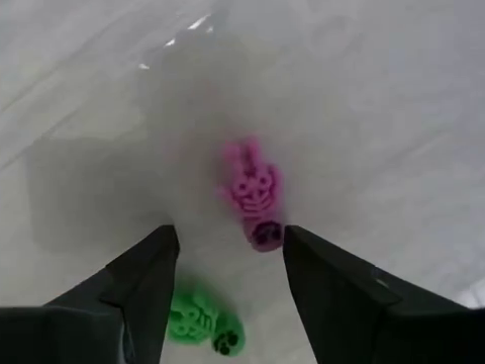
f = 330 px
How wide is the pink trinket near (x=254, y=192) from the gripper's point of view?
~1.7 centimetres.
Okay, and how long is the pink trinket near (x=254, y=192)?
~3.5 centimetres.
